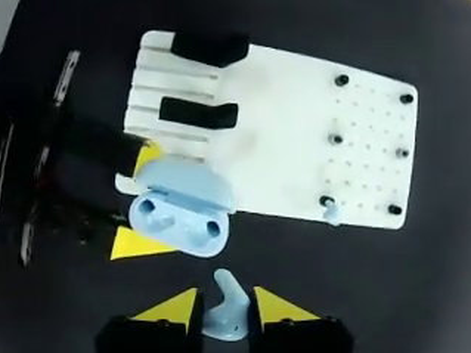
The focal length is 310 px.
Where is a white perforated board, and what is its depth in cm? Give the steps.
Pixel: (281, 163)
Edge pixels: (258, 213), (283, 52)
Size in pixels = √((283 − 258)² + (213 − 52)²) = 163 px
Real size ≈ 15.6 cm
Depth = focal length × real size ÷ size in pixels = 310 × 15.6 ÷ 163 = 29.7 cm
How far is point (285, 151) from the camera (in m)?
0.29
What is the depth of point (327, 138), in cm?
29.0
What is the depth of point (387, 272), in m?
0.31
